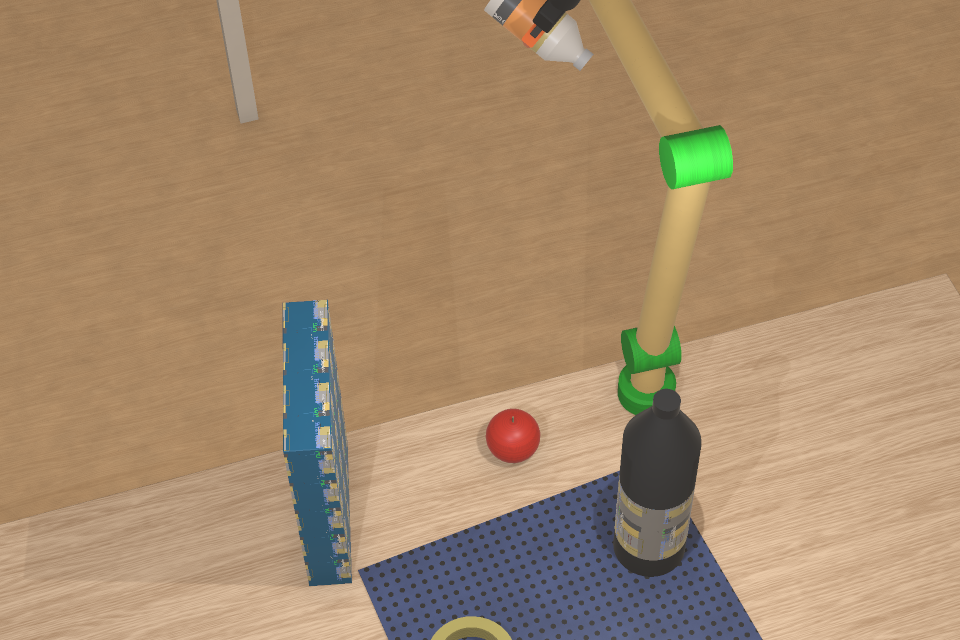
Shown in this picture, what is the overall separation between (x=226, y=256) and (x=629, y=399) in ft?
4.947

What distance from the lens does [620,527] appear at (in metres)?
2.033

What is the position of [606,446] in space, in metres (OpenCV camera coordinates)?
(0.162, 0.162, 2.195)

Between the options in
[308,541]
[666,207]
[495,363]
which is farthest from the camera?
[495,363]

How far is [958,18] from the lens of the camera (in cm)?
390.7

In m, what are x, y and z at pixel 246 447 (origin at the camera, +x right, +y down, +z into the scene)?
(-0.439, 0.240, 3.225)

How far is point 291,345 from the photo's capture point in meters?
1.929

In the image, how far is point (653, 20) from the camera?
391.9 centimetres

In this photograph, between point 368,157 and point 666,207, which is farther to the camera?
point 368,157

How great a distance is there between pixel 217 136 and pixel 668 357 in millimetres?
1827

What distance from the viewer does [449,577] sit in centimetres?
208.0

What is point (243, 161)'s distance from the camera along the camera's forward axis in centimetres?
367.2

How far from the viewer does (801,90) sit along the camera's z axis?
148.62 inches

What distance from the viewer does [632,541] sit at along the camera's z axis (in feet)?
6.648

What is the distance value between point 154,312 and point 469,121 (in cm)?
81.3

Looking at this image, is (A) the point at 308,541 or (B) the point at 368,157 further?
(B) the point at 368,157

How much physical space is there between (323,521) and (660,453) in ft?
1.293

